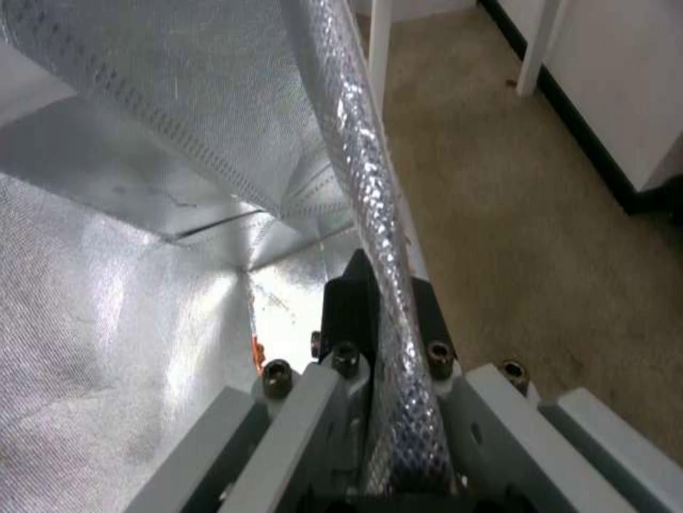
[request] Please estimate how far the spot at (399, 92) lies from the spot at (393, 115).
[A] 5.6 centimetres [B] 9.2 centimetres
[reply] [B] 9.2 centimetres
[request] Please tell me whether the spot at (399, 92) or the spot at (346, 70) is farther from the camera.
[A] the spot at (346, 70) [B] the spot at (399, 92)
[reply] [B] the spot at (399, 92)
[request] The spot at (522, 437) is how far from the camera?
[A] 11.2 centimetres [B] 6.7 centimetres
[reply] [B] 6.7 centimetres
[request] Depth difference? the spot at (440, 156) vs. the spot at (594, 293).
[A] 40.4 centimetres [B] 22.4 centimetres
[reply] [B] 22.4 centimetres
